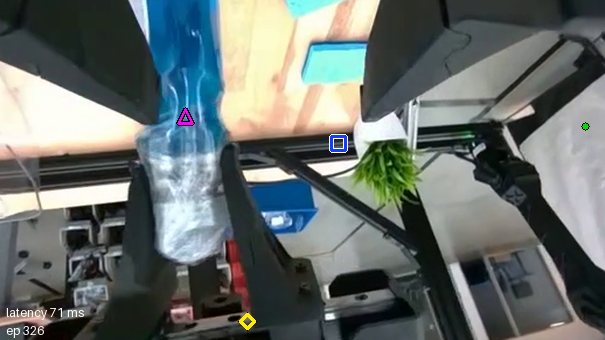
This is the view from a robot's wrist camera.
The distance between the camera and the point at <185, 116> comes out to 14.2 centimeters.
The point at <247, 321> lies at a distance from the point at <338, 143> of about 54.1 centimeters.
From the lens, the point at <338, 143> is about 69.1 centimeters away.
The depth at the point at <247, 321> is 17.1 centimeters.
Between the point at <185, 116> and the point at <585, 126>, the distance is 256.4 centimeters.
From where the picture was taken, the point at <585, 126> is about 210.6 centimeters away.
